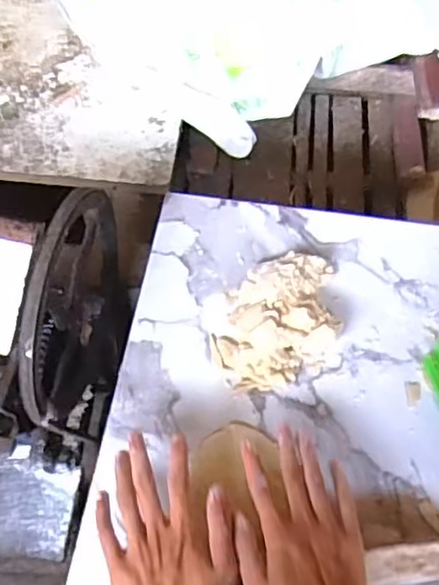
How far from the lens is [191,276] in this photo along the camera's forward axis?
0.72 metres

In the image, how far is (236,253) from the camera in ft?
2.41

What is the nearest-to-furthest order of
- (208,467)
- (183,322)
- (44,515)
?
(208,467)
(183,322)
(44,515)

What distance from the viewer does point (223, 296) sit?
708 millimetres

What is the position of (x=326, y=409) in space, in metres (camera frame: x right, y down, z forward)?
(0.110, 0.120, 0.646)

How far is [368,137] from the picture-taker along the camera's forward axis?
4.389 ft

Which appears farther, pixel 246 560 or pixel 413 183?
pixel 413 183

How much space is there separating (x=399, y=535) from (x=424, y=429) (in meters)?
0.11

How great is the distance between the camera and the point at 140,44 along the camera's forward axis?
113.0 centimetres

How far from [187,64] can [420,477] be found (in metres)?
0.80

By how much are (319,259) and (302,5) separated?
0.55m

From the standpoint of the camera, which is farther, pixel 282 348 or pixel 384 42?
pixel 384 42

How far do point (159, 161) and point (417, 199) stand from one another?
512 mm

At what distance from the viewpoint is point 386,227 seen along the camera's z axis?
0.76 meters

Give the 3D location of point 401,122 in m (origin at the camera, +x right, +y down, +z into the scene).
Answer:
(0.366, -0.342, 1.237)

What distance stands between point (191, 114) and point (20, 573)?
3.234 ft

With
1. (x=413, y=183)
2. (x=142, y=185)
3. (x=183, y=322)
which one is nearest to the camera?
(x=183, y=322)

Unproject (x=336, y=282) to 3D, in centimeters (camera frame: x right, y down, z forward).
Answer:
(13.4, -1.1, 71.3)

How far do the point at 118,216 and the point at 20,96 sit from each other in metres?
0.30

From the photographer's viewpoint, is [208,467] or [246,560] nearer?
[246,560]

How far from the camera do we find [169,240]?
2.450 feet

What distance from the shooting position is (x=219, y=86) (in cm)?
107.4

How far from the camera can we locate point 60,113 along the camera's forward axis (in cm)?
112.4
